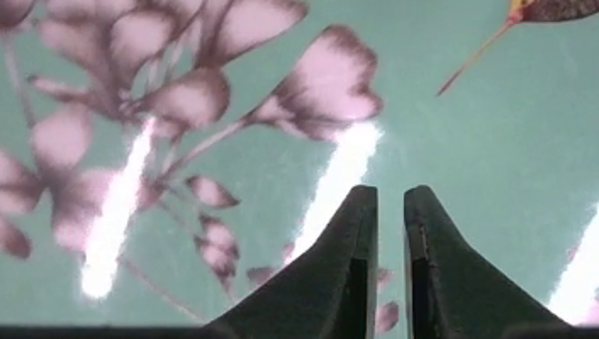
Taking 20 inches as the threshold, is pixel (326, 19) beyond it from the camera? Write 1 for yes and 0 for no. 0
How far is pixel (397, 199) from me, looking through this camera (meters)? Roughly 0.201 meters.
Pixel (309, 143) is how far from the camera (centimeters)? Pixel (309, 143) sits about 20.0 centimeters away.
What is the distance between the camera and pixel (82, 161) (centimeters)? 21.6 centimeters from the camera.
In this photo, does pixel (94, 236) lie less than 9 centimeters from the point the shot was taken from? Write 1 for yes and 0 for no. 0
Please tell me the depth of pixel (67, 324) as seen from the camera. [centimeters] Close to 24.2 centimeters.
